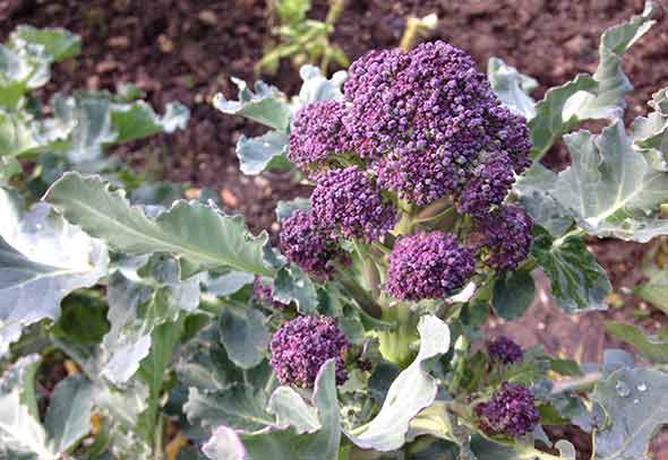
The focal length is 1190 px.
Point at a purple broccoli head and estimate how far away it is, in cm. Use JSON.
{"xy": [428, 266], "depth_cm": 50.3}
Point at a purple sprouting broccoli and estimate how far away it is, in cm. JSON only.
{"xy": [434, 126], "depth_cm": 50.9}
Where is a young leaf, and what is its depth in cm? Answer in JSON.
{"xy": [160, 232], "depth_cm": 53.7}
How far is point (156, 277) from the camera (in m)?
0.60
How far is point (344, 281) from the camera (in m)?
0.58
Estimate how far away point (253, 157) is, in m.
0.60
